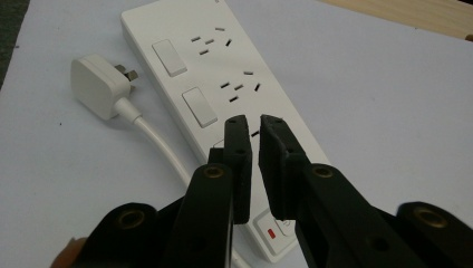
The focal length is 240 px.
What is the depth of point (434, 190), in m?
0.245
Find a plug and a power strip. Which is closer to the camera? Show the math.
Plug: at (103, 87), depth: about 15.4 cm
Power strip: at (214, 80), depth: about 18.7 cm
Compare the depths: 15.4 < 18.7
Closer: plug
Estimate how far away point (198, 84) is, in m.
0.182
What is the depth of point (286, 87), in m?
0.230
